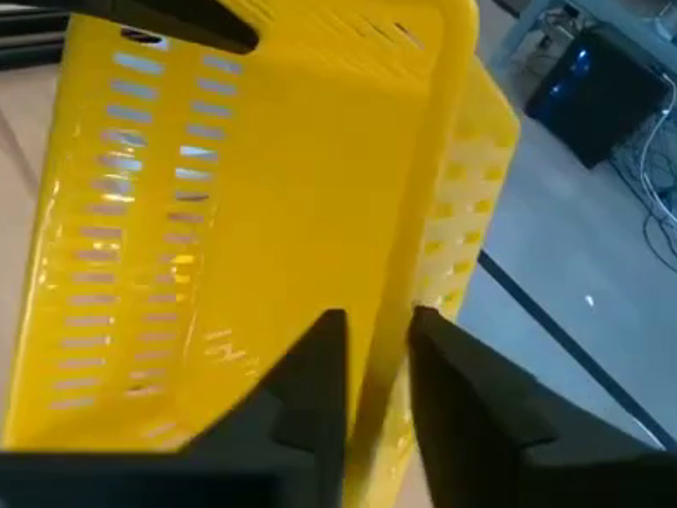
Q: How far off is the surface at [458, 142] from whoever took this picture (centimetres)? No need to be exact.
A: The surface at [458, 142] sits about 11 centimetres away.
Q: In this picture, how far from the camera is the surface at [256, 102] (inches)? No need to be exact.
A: Approximately 8 inches.
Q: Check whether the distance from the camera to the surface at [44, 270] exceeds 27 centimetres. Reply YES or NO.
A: NO
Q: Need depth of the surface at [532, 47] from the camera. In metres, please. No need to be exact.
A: About 2.66 metres.
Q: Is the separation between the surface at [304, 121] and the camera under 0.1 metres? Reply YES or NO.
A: NO
